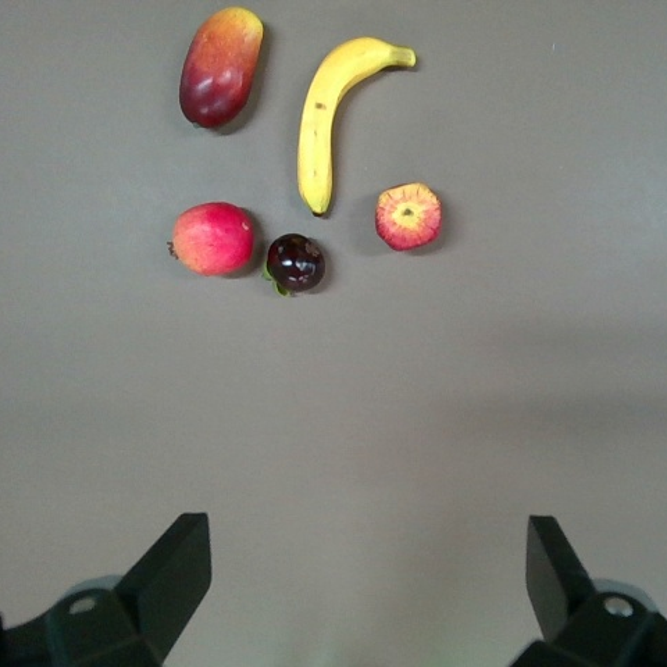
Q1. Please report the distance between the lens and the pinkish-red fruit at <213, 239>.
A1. 529 mm

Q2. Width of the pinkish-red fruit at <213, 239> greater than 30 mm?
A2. Yes

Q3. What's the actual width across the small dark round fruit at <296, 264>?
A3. 57 mm

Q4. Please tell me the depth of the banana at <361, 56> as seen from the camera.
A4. 534 mm

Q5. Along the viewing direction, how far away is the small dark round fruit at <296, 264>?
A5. 544 mm

